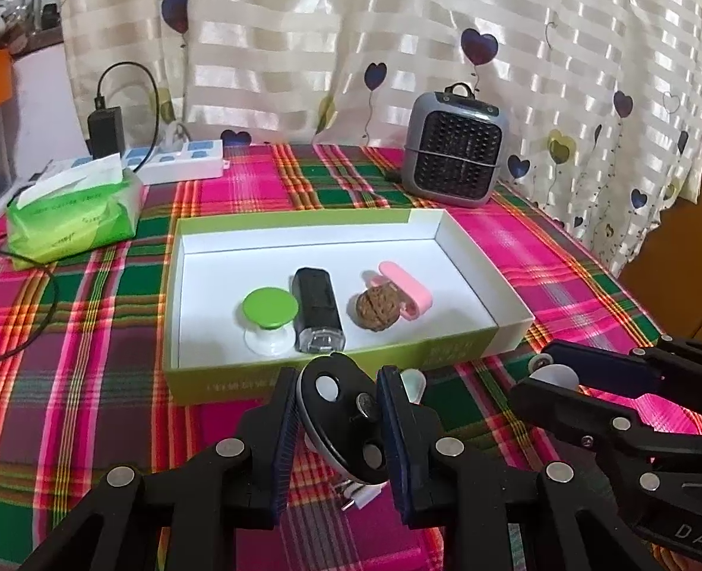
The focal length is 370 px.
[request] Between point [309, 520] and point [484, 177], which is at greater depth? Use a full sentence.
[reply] Depth comparison of point [309, 520] and point [484, 177]: the farther is point [484, 177].
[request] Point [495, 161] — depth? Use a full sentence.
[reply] The camera sees point [495, 161] at a depth of 39.3 cm.
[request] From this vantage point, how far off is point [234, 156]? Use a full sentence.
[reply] The distance between the lens and point [234, 156] is 47.2 cm.
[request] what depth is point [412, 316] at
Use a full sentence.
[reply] Looking through the camera, point [412, 316] is about 26.3 cm away.
